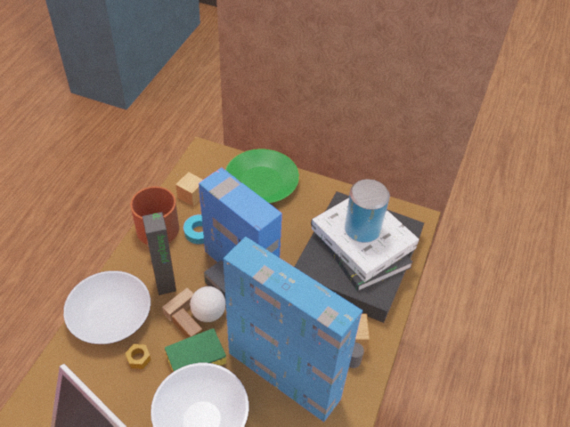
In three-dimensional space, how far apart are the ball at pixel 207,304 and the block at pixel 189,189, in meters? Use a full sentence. As the crow flies, the ball at pixel 207,304 to the block at pixel 189,189 is 0.3 meters.
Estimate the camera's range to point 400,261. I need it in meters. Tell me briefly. Looking through the camera, point 400,261 is about 1.3 meters away.
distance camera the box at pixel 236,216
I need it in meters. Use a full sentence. The distance between the lens and the box at pixel 236,216 is 1.2 meters.
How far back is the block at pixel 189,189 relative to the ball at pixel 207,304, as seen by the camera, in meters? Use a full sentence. Relative to the ball at pixel 207,304, the block at pixel 189,189 is further back by 0.2 meters.
